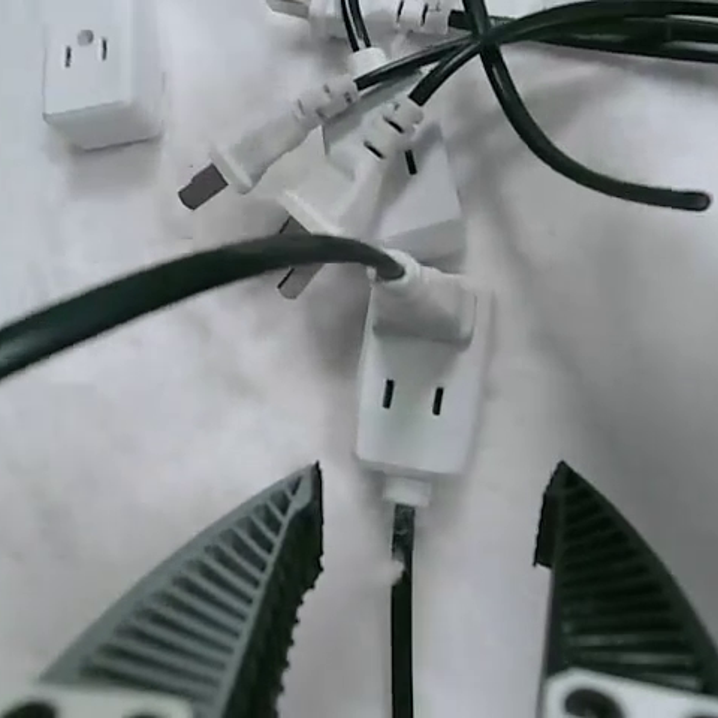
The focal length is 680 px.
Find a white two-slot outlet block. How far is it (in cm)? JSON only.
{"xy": [424, 395], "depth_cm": 15.2}
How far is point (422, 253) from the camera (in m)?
0.165
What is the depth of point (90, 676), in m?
0.084
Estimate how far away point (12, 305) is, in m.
0.193
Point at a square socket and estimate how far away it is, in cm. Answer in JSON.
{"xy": [103, 68], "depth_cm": 18.5}
